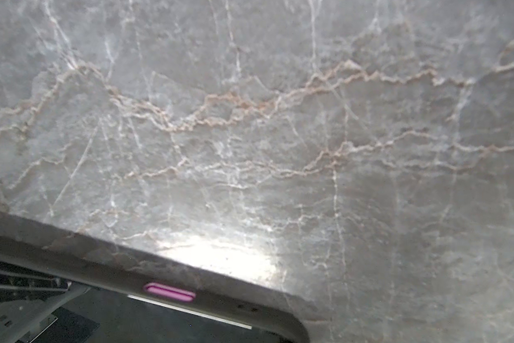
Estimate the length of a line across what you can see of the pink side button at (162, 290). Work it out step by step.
Real size ~ 2.0 cm
Edges: (143, 286), (194, 298)
Size in pixels = sqrt((194 - 143)**2 + (298 - 286)**2) = 52 px
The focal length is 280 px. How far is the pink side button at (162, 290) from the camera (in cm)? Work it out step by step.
Distance from the camera = focal length * real size / size in pixels = 280 * 2.0 / 52 = 10.8 cm
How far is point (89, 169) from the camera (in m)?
0.096
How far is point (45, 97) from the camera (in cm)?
9.1
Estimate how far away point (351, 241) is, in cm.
8.8
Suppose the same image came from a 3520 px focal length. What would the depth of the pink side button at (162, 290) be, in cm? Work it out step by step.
Distance from the camera = focal length * real size / size in pixels = 3520 * 2.0 / 52 = 135.4 cm
